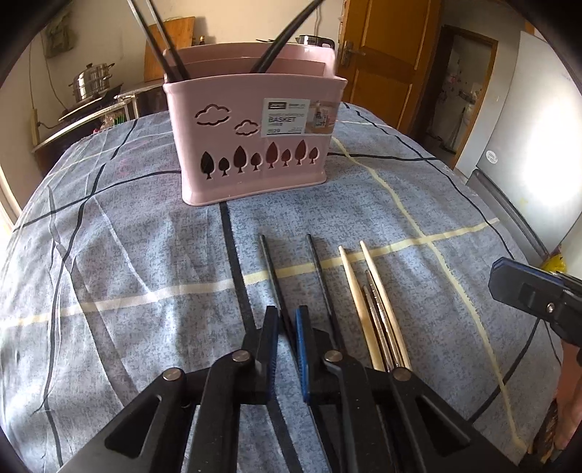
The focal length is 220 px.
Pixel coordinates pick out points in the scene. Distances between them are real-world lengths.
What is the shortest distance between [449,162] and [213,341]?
3.517m

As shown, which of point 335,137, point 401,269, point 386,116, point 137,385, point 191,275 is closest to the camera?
point 137,385

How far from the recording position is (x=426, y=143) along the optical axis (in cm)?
256.4

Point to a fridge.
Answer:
[526, 152]

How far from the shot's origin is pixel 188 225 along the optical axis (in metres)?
0.164

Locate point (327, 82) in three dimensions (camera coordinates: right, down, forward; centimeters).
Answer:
(3.1, -13.7, 13.7)

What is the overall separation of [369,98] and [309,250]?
1.554 metres

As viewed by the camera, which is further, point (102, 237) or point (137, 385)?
point (102, 237)

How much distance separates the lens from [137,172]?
0.678 feet

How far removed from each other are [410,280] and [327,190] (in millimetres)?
114

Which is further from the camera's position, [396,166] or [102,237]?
[396,166]

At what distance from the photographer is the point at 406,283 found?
150 mm

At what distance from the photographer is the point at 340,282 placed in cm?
14.7

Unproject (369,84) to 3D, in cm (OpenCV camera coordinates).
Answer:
(53.3, -111.9, 108.4)

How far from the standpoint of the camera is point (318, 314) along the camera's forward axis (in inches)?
5.17

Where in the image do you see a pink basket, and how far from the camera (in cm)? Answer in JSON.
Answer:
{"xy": [254, 141], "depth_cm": 16.3}

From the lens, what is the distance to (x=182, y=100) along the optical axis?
0.370 feet

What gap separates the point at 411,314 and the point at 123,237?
23.0 centimetres

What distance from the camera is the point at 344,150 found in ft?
0.903
